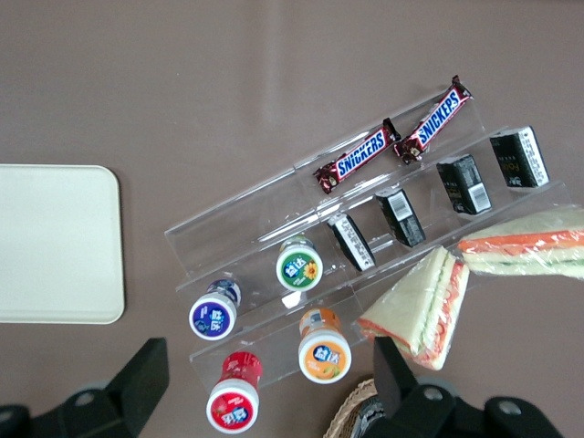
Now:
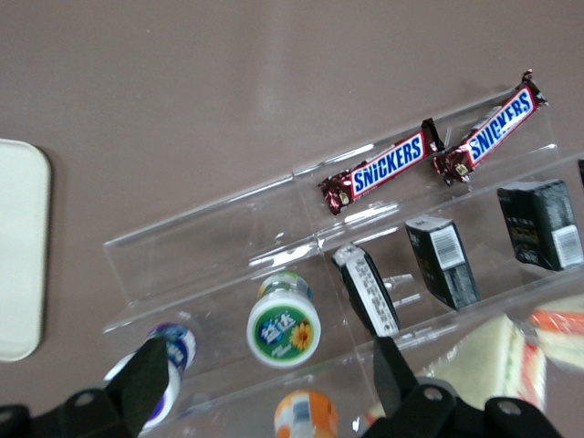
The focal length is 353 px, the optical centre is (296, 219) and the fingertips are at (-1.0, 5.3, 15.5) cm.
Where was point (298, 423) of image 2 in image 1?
[314, 323]
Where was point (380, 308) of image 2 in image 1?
[361, 251]
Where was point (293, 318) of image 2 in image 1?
[304, 260]
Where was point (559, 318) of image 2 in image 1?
[473, 243]
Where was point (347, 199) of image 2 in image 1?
[334, 181]
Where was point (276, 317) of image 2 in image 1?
[293, 260]
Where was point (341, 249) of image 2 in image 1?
[333, 216]
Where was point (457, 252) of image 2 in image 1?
[407, 208]
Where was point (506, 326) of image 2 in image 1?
[442, 252]
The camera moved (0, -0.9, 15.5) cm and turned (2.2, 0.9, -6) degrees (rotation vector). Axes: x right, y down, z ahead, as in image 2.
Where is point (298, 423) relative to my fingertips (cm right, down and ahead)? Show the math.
In image 1: (314, 323)
Lens distortion: small
Corrected for the turn = (314, 323) rotated by (-2.2, -0.9, 6) degrees = (297, 339)
Parallax in y = 339 - 423 = -84 px
Pixels from centre = 339 - 219 = 120 px
Depth = (focal length * move down - pixels from centre * move ahead) / parallax = (353 * (-0.9) - 120 * 15.5) / (-84) = (-317.7 - 1860) / (-84) = -2177.7 / (-84) = 25.9 cm
Right of the camera ≈ 0.2 cm
Down from the camera ≈ 15.1 cm
From the fingertips = (right, down, depth) - fingertips = (0.2, 15.1, 25.9) - (-1.0, 5.3, 15.5) = (1.2, 9.8, 10.4) cm
Would the fingertips close on that exact spot? no
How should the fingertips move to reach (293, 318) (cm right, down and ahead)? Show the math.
In image 1: (304, 260)
Lens distortion: small
Corrected for the turn = (304, 260) rotated by (-2.2, -0.9, 6) degrees = (293, 274)
Parallax in y = 274 - 318 = -44 px
Pixels from centre = 274 - 219 = 55 px
Depth = (focal length * move down - pixels from centre * move ahead) / parallax = (353 * (-0.9) - 55 * 15.5) / (-44) = (-317.7 - 852.5) / (-44) = -1170.2 / (-44) = 26.6 cm
Right of the camera = (x - centre x) * depth / focal length = (293 - 296) * 26.6 / 353 = -0.2 cm
Down from the camera = (y - centre y) * depth / focal length = (318 - 219) * 26.6 / 353 = 7.5 cm
From the fingertips = (right, down, depth) - fingertips = (-0.2, 7.5, 26.6) - (-1.0, 5.3, 15.5) = (0.8, 2.2, 11.1) cm
Would the fingertips close on that exact spot? no
